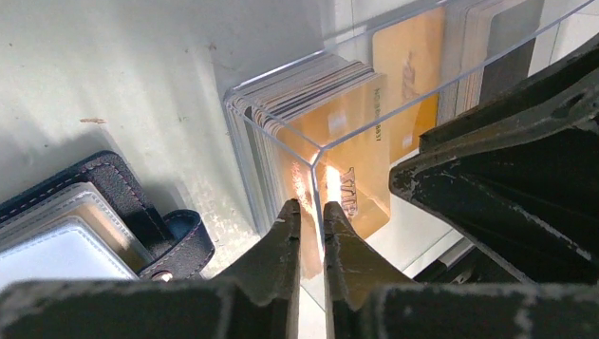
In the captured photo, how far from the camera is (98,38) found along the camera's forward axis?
0.427 ft

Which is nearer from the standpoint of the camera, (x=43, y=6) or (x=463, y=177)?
(x=43, y=6)

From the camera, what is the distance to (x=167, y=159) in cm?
16.4

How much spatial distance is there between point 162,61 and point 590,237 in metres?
0.15

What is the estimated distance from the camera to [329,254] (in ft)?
0.31

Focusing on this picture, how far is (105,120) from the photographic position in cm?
14.3

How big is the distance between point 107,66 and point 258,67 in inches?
2.28

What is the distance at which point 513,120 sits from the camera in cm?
12.7

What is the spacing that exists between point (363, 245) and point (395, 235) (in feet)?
0.72

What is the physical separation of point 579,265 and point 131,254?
0.15 m

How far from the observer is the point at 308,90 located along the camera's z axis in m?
0.15

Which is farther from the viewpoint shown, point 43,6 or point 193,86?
point 193,86

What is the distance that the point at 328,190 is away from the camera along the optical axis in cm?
16.5

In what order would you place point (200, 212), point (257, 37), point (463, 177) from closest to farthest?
point (463, 177) → point (257, 37) → point (200, 212)

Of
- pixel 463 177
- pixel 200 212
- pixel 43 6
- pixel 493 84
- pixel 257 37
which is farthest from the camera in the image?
pixel 493 84

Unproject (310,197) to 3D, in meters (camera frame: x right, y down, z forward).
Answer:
(0.004, 0.010, 0.149)

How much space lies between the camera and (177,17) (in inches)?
5.56

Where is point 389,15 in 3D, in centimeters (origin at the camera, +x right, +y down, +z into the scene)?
(4.5, -7.7, 20.1)

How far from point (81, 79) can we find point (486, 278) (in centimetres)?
42.0

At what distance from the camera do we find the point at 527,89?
140 mm

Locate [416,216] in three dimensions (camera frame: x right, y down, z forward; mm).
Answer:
(91, 36, 316)

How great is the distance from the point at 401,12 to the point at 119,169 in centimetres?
15.3

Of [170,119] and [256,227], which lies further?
[256,227]
